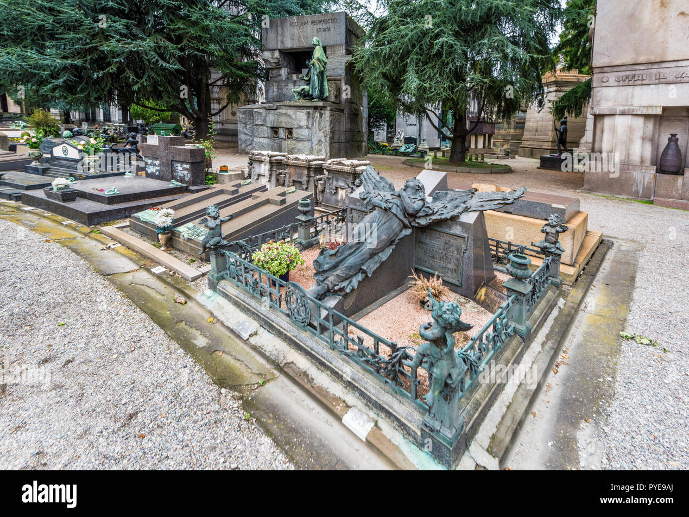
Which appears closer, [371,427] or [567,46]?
[371,427]

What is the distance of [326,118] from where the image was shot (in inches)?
725

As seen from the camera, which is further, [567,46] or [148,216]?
[567,46]

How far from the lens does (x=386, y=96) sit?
19.3 m

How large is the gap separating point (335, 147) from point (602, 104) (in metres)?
11.4

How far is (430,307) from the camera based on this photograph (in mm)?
5431

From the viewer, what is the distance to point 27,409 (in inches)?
148

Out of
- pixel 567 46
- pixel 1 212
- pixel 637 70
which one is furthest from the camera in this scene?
pixel 567 46

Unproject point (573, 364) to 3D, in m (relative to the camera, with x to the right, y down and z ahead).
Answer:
(2.82, 1.30, 4.59)

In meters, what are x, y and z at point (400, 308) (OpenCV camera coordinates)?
(0.84, 0.75, 5.60)

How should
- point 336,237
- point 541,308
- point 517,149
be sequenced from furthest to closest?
point 517,149
point 336,237
point 541,308

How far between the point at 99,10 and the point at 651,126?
26.5 meters

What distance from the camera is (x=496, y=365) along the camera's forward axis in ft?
13.6

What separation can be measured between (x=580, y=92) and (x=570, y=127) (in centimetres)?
895

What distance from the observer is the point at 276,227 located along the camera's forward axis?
8521 millimetres

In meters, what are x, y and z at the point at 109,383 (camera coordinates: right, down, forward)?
(-2.58, 1.37, 4.14)

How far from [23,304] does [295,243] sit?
452cm

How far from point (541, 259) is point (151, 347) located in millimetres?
6554

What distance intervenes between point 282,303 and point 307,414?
86.4 inches

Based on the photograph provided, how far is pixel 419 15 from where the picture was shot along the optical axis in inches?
696

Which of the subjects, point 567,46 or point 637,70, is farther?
point 567,46

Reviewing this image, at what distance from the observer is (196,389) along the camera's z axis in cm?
406

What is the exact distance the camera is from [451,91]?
56.1ft
